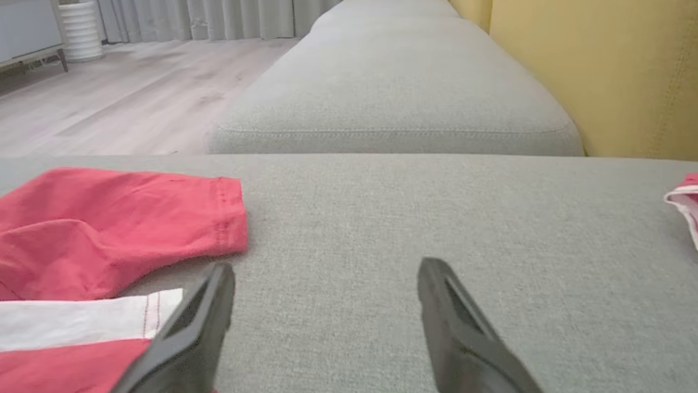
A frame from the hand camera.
Operator: Which is the closer of the two, the spot at pixel (322, 210) or the spot at pixel (203, 90)?
Robot: the spot at pixel (322, 210)
Operator: Which of these is closer to the viewer: the spot at pixel (169, 76) or the spot at pixel (74, 45)?
Robot: the spot at pixel (169, 76)
Operator: Camera distance of the spot at pixel (637, 325), in centimeters? Round it.
Robot: 23 centimeters
Operator: Is the spot at pixel (428, 45) less than 140 centimeters out from the lens? (yes/no)
Robot: yes
Operator: What is the depth value of the spot at pixel (577, 312), in centimeters? Round it.
Robot: 24 centimeters
Operator: Determine the distance from the spot at pixel (74, 45) to the spot at pixel (203, 90). (in centimeters) Round it.
Robot: 151 centimeters
Operator: How far is it from the spot at pixel (428, 45) over to the spot at pixel (577, 312), in centimeters? Round it.
Robot: 89 centimeters
